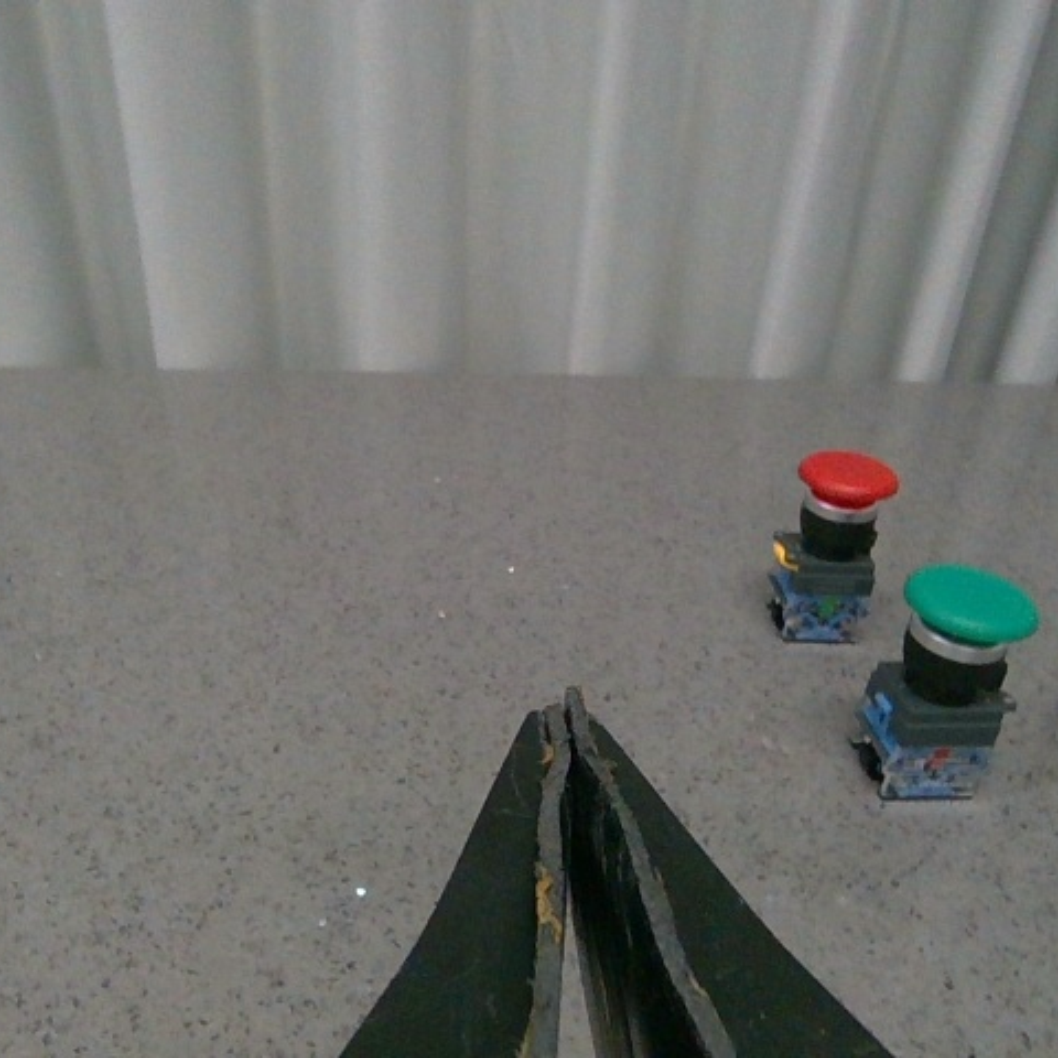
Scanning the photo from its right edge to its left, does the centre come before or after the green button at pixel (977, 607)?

After

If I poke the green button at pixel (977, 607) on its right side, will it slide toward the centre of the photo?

Yes

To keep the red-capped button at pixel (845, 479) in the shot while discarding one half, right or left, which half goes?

Left

